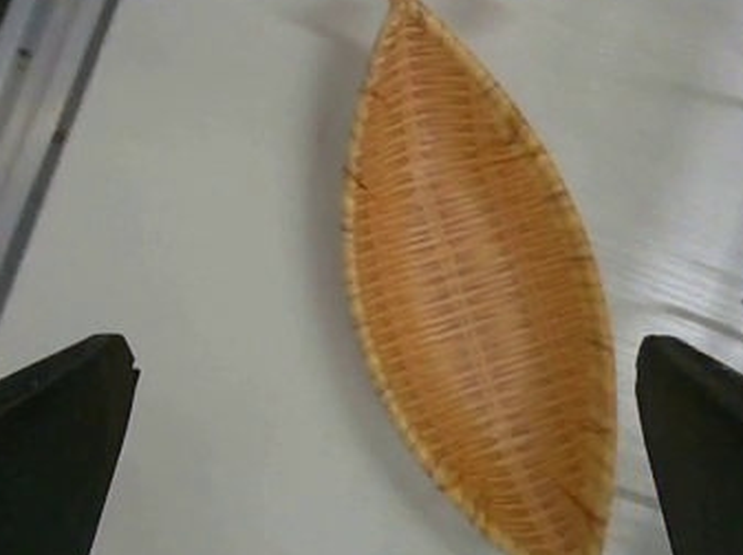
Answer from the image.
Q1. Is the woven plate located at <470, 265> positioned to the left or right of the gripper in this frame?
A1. Right.

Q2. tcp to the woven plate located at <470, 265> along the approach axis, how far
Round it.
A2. ~0.16 meters.

